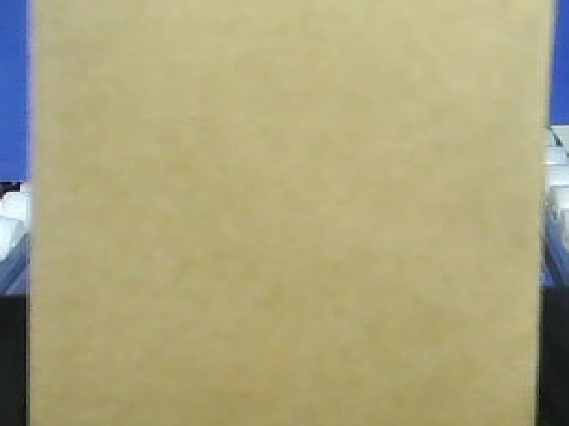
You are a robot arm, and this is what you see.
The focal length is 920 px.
(1) What's the 3D distance the surface at <145, 77> to the cardboard box near <279, 56>?
Solution: 1.2 cm
(2) How far is the surface at <465, 6> to the surface at <406, 222>?
Solution: 2.0 cm
(3) Between the surface at <413, 84> and the surface at <434, 2>, how far is it?
Solution: 0.7 cm
(4) What depth does the camera see the surface at <406, 222> at?
Solution: 8.3 cm
(5) Please give distance of the surface at <344, 404> from the surface at <179, 363>.
Solution: 1.6 cm
(6) More than 5 cm between the camera and the cardboard box near <279, 56>?
Solution: Yes
(7) From this vantage point, how far off is the surface at <413, 84>?
Solution: 8.0 cm
